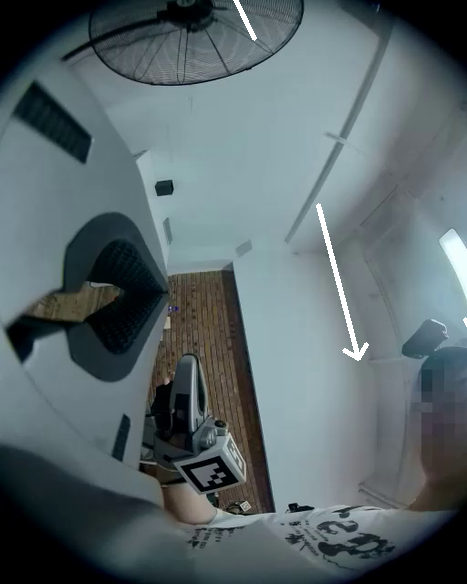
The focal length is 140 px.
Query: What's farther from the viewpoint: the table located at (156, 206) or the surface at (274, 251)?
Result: surface at (274, 251)
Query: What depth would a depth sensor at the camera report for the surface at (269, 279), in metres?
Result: 1.8
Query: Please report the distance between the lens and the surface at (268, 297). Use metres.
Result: 1.7
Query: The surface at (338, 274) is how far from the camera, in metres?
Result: 2.0
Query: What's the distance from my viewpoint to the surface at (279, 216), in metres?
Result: 1.4
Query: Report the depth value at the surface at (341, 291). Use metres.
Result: 1.8
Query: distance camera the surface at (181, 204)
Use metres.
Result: 1.1
